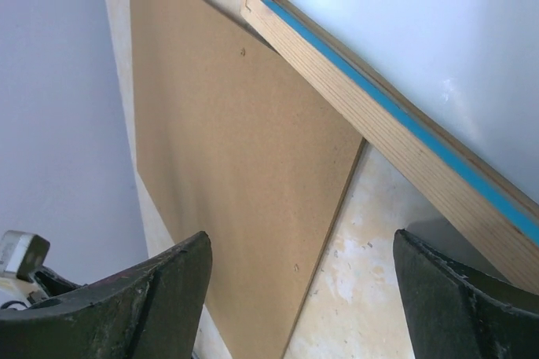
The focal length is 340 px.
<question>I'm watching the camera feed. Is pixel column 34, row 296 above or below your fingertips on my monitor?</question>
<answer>below</answer>
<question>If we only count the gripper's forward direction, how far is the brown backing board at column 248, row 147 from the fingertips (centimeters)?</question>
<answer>10.2cm</answer>
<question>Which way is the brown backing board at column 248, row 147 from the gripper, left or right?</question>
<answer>left</answer>
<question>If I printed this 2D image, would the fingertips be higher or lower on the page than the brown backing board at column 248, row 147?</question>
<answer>lower</answer>
